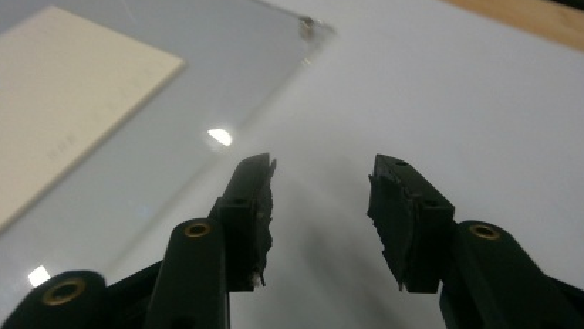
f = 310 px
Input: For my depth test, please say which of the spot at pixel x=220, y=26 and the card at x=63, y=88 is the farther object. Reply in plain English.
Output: Of the spot at pixel x=220, y=26 and the card at x=63, y=88, the one with the larger depth is the spot at pixel x=220, y=26.
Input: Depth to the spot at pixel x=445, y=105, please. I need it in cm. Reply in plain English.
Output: The spot at pixel x=445, y=105 appears at a camera distance of 17.9 centimetres.
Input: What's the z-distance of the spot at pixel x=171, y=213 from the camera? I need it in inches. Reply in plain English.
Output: In camera coordinates, the spot at pixel x=171, y=213 has a depth of 5.7 inches.
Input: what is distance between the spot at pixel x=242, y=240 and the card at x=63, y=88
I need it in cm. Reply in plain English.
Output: The segment joining the spot at pixel x=242, y=240 and the card at x=63, y=88 has a length of 18.8 centimetres.
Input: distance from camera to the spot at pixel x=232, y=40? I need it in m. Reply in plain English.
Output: The camera is separated from the spot at pixel x=232, y=40 by 0.216 metres.
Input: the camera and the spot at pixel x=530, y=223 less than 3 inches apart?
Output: no
